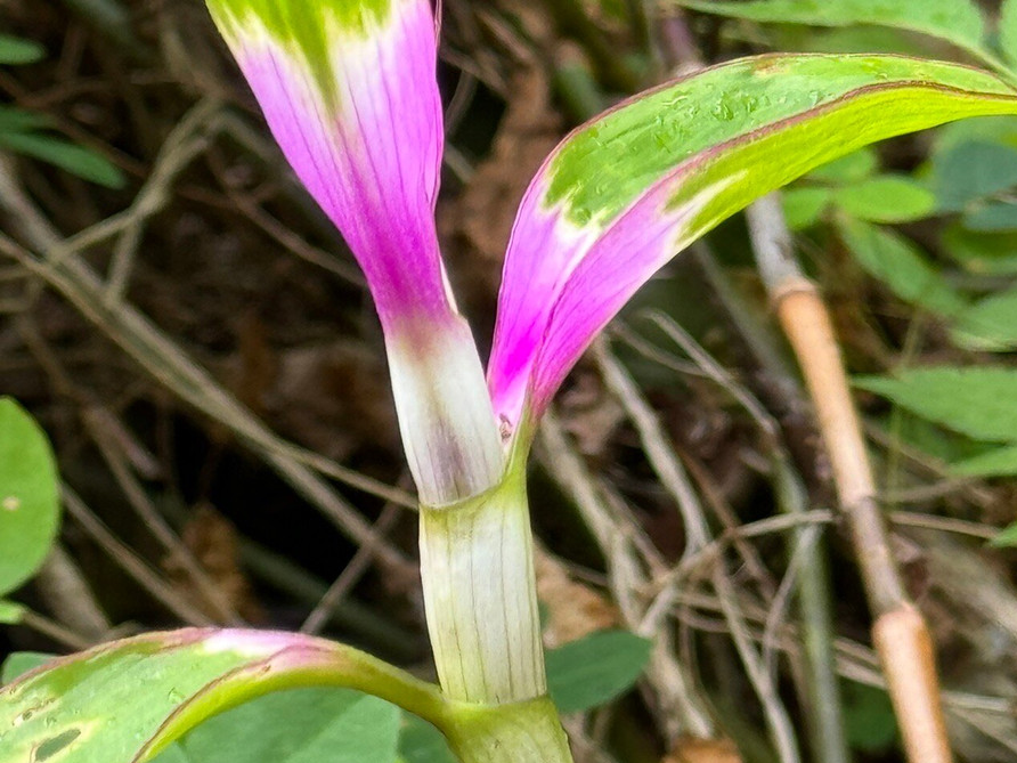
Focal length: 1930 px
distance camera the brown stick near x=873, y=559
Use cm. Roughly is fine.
30 centimeters
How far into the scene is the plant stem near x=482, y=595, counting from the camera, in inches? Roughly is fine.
8 inches
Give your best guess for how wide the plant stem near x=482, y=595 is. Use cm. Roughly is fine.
1 centimeter
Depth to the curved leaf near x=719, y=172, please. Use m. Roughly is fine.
0.21 meters
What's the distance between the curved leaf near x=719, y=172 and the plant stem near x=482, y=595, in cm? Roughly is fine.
5 centimeters
